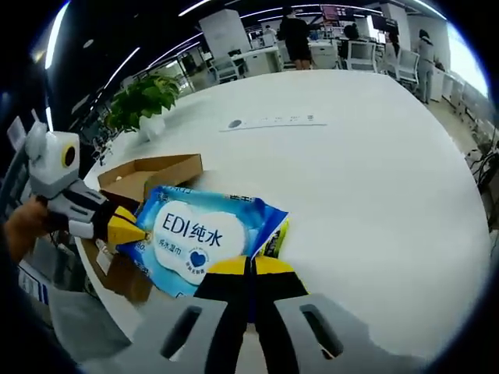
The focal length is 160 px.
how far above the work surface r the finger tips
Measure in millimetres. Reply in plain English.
The drop is 81 mm.
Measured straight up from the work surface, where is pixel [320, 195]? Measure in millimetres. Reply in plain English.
Its height is 0 mm.
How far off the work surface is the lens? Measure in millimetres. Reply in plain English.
The camera is at 212 mm.
